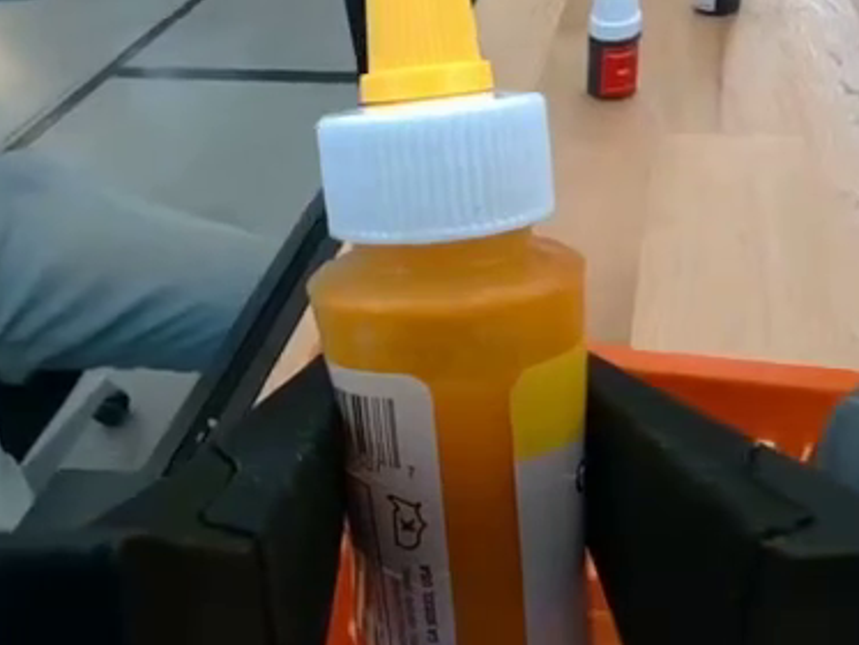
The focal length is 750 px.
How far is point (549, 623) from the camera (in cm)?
8.6
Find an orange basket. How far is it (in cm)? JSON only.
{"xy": [772, 399], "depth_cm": 12.1}
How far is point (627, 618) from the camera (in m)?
0.082
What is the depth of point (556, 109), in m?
0.281
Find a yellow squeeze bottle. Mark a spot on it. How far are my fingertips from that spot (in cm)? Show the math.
Where the fingertips would meet: pixel (449, 379), depth: about 10.9 cm
Yellow squeeze bottle: pixel (450, 307), depth: about 7.7 cm
Ahead = object depth - fingertip depth = 7.7 - 10.9 = -3.2 cm
Right of the fingertips: about -0.3 cm
Down from the fingertips: about -1.3 cm
Distance = sqrt(ahead^2 + right^2 + down^2) = sqrt((-3.2)^2 + (-0.3)^2 + (-1.3)^2) = 3.5 cm
